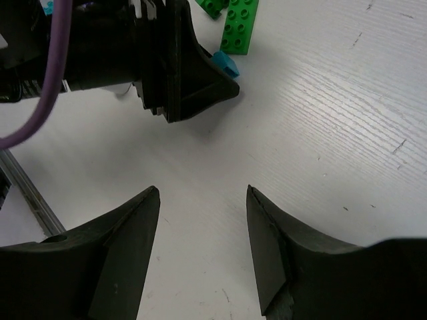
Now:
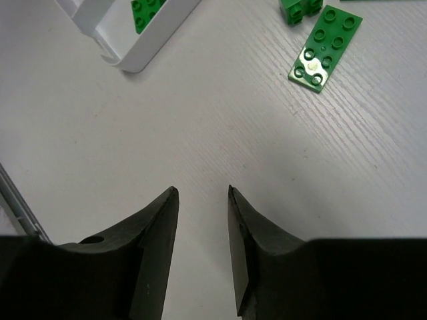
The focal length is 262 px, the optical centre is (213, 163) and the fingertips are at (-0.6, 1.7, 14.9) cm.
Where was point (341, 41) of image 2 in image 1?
[246, 11]
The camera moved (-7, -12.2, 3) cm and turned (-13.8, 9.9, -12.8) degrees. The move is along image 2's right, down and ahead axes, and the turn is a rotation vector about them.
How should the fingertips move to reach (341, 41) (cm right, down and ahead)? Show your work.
In image 1: (246, 11)
Lens distortion: small
Without the rotation = (246, 11) rotated by (13.8, -9.9, 12.8) degrees = (249, -75)
Parallax in y = -75 - 41 = -116 px
Pixels from centre = -75 - 163 = -238 px
Depth = (focal length * move down - pixels from centre * move ahead) / parallax = (262 * (-12.2) - (-238) * 3) / (-116) = (-3196.4 - (-714)) / (-116) = -2482.4 / (-116) = 21.4 cm
Right of the camera ~ 10.6 cm
Down from the camera ~ -10.2 cm
Offset = (right, down, depth) - fingertips = (10.6, -10.2, 21.4) - (-0.6, 1.7, 14.9) = (11.2, -11.9, 6.5) cm
Would closing now pinch that exact spot? no
